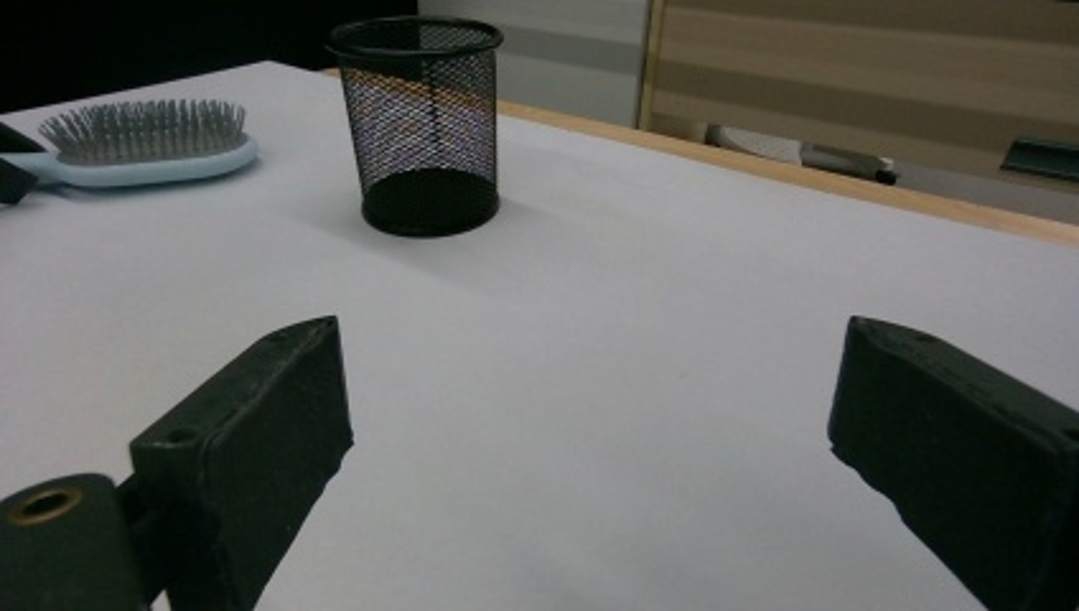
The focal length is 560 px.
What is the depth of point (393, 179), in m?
0.291
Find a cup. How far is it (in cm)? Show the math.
Location: (416, 120)
Endpoints: (349, 126), (494, 126)
Apparent span = 494 − 349 = 145 px
Physical span ≈ 7.6 cm
Distance from the camera = focal length × physical span / apparent span = 560 × 7.6 / 145 = 29.4 cm
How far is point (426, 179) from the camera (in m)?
0.290
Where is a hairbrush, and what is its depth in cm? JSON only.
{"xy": [146, 141], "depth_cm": 37.7}
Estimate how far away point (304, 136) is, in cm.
43.9
